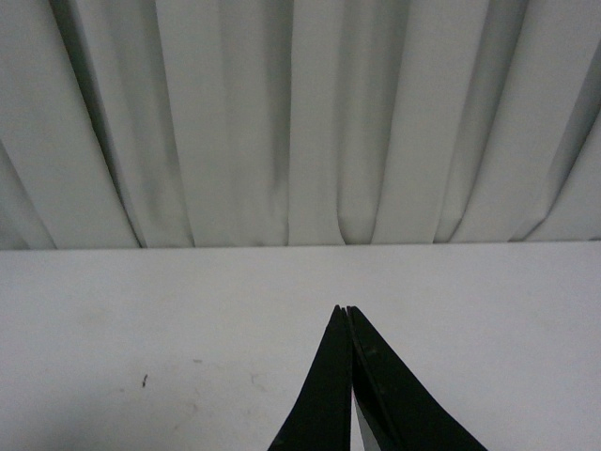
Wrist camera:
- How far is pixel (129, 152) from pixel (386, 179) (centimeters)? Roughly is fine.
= 32
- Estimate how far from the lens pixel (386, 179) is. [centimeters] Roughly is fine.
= 49
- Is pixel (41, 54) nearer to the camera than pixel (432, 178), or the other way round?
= pixel (41, 54)
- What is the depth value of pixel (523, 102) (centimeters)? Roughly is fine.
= 44
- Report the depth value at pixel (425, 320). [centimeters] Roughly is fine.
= 44
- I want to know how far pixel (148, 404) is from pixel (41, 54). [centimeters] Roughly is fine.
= 37
